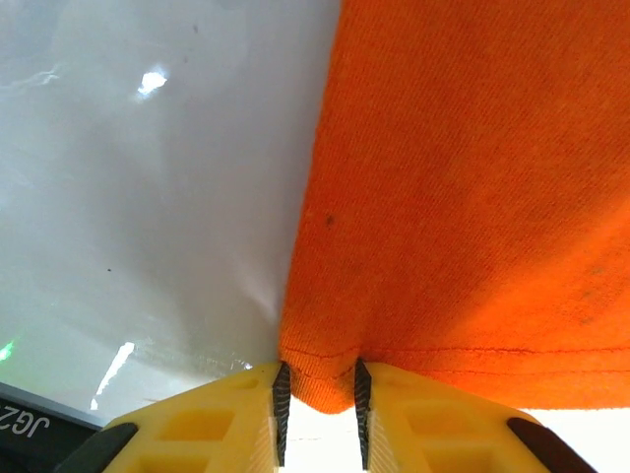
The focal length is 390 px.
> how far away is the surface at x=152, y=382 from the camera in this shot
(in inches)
The surface at x=152, y=382 sits about 3.8 in away.
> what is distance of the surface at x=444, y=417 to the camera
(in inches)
The surface at x=444, y=417 sits about 2.8 in away.
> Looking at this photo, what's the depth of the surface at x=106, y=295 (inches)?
Depth: 3.2 in.
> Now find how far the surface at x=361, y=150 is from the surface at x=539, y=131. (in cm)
approx 2.9 cm
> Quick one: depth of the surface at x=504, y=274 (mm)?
Depth: 74 mm.
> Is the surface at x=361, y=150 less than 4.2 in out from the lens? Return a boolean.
True
